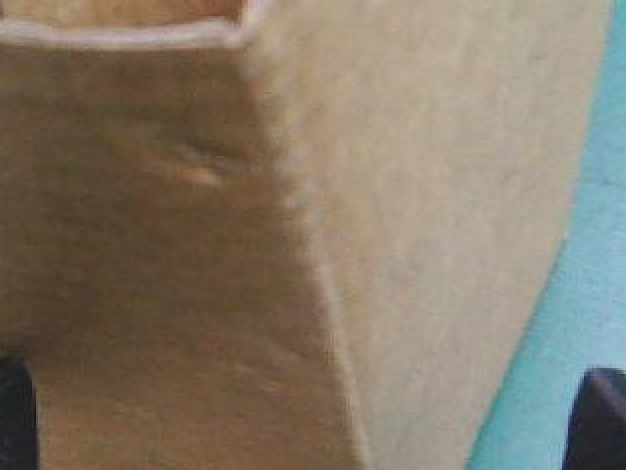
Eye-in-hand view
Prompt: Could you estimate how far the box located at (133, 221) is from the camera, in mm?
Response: 87 millimeters

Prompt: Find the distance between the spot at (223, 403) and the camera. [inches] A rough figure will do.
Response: 5 inches

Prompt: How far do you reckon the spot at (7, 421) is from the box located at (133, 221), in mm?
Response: 36 millimeters

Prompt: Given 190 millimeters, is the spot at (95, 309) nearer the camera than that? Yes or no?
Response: yes

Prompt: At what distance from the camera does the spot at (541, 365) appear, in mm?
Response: 241 millimeters

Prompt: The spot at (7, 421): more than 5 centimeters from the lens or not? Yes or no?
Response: yes

